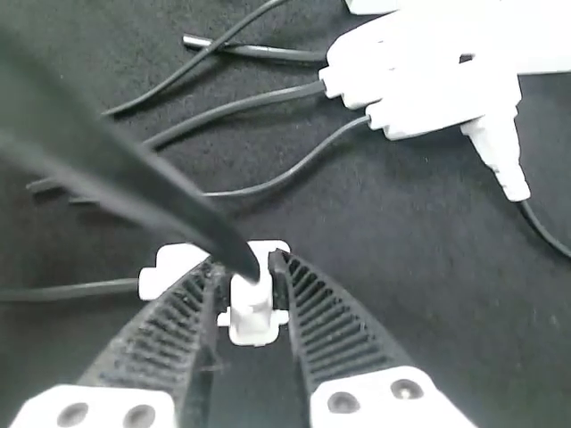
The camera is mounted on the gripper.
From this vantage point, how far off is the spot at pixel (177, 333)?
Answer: Roughly 9.1 cm.
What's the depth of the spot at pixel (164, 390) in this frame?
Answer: Roughly 7.7 cm.
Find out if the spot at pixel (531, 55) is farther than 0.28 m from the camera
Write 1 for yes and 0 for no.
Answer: 0
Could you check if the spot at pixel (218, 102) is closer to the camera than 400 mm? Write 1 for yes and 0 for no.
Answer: 1
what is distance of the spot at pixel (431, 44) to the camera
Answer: Roughly 16.5 cm.
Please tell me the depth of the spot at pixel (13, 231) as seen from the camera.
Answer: Roughly 16.1 cm.
